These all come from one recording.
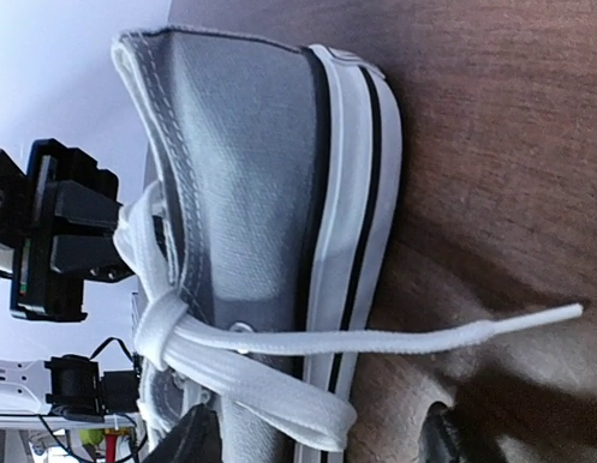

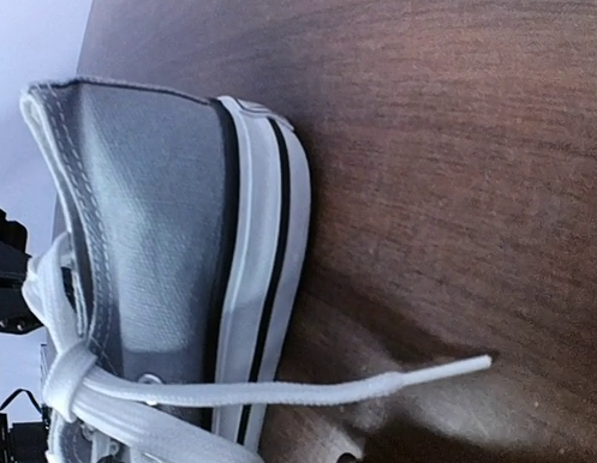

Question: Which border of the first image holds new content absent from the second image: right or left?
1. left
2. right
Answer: 1.

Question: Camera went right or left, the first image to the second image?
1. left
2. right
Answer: 2.

